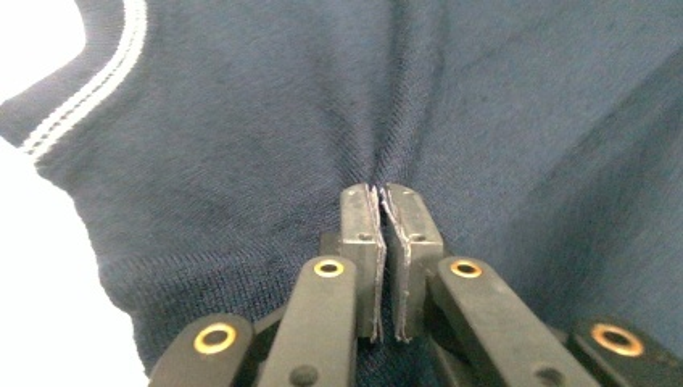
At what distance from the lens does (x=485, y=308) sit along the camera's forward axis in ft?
0.198

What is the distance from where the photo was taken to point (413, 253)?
0.078 meters

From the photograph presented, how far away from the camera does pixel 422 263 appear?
7.9cm

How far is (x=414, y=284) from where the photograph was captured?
80mm

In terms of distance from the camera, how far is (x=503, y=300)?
0.205 feet

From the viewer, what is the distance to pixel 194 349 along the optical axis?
0.177ft

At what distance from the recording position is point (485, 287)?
65 millimetres

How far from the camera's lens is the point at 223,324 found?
5.8cm
